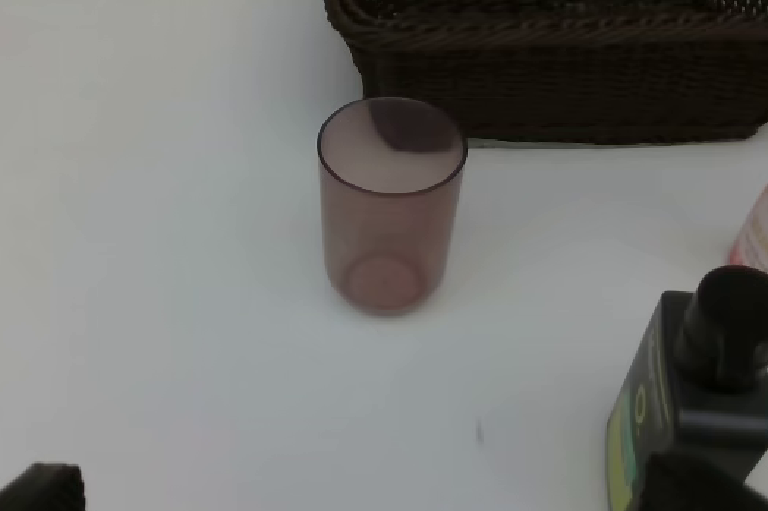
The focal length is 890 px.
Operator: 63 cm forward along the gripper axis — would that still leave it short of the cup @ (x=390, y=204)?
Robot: No
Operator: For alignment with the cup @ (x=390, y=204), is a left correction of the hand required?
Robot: No
